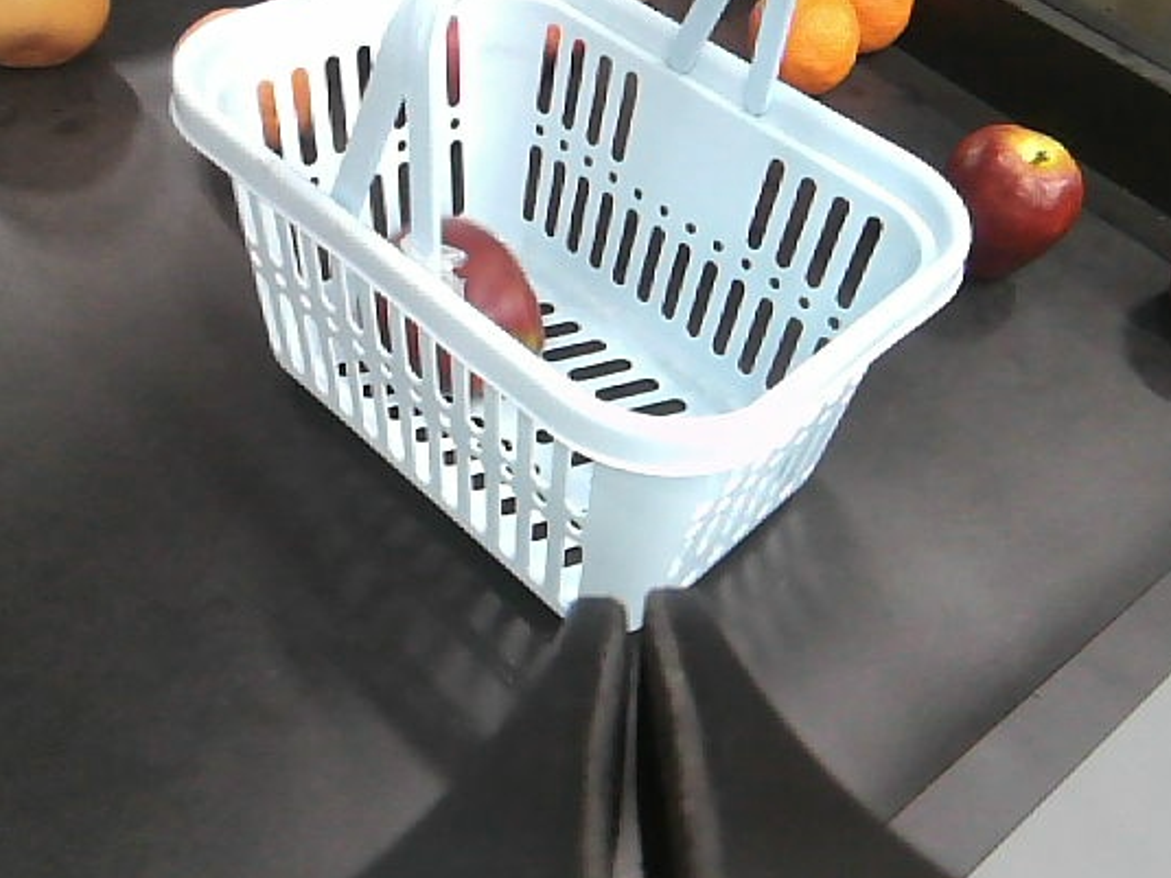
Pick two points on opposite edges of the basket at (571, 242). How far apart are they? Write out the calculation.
Actual span ~ 24.4 cm
Edge pixels: (305, 385), (824, 107)
Span in pixels = sqrt((824 - 305)**2 + (385 - 107)**2) = 589 px
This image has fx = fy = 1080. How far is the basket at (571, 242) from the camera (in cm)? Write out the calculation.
Depth = focal length * actual span / span in pixels = 1080 * 24.4 / 589 = 44.7 cm
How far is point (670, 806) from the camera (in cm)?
8.3
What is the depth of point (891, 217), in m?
0.419
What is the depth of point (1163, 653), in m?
0.415
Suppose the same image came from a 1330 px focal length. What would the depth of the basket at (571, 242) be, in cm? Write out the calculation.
Depth = focal length * actual span / span in pixels = 1330 * 24.4 / 589 = 55.1 cm
